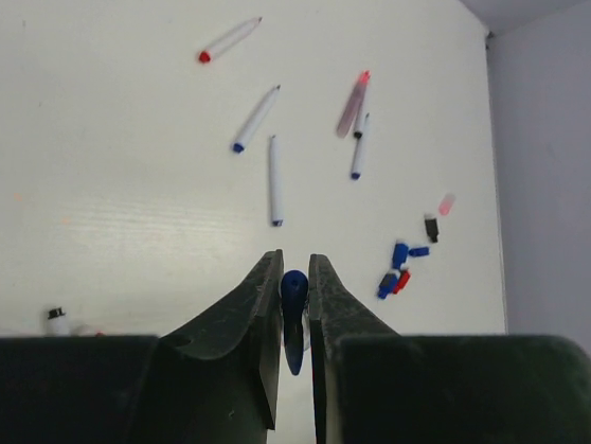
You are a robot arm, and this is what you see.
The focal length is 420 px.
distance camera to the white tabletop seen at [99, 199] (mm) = 284
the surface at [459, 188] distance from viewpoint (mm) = 632
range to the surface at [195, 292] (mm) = 324
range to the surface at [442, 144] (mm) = 610
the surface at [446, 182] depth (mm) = 608
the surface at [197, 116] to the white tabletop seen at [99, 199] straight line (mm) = 105
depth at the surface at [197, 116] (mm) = 339
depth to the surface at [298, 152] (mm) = 410
